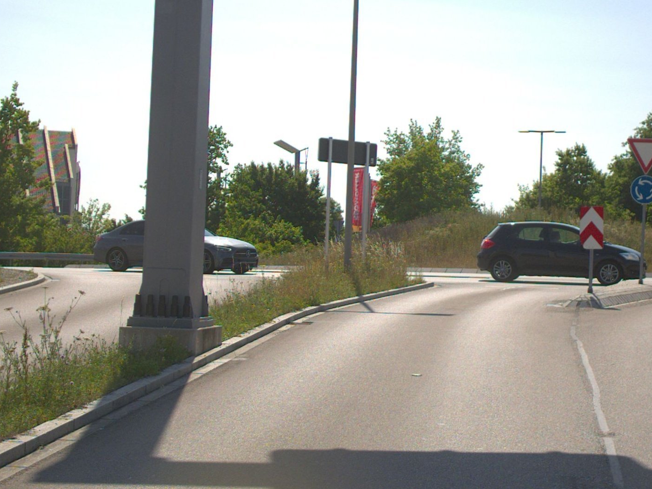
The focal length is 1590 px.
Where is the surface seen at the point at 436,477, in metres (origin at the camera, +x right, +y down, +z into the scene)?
(0.65, 1.37, 9.39)

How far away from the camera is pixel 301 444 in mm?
10724

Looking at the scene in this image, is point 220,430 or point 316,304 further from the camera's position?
point 316,304

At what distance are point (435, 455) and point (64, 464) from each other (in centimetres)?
234

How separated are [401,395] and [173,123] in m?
4.62

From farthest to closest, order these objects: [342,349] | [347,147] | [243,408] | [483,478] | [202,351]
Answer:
1. [347,147]
2. [342,349]
3. [202,351]
4. [243,408]
5. [483,478]

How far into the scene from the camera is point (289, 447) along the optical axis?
34.7 feet

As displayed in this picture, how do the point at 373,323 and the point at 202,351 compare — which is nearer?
the point at 202,351

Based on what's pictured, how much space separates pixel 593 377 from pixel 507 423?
347cm

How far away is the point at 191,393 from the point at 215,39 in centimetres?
464

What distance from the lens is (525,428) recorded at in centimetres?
1145

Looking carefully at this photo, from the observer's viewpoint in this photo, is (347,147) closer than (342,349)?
No

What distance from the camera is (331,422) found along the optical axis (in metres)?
11.8

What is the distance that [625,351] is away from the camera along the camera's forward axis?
18.0 metres

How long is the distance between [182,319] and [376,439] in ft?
18.9

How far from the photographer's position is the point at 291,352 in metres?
17.5

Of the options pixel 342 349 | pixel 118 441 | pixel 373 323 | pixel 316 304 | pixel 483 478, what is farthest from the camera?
pixel 316 304

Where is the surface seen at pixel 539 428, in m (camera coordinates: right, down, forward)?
(1.53, 1.31, 11.40)

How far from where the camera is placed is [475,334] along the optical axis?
20.3m

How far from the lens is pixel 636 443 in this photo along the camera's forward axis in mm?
10842

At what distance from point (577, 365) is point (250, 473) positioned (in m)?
7.25

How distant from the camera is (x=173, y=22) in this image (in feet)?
54.8

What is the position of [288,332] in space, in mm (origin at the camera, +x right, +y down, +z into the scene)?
(-479, 1116, 20326)
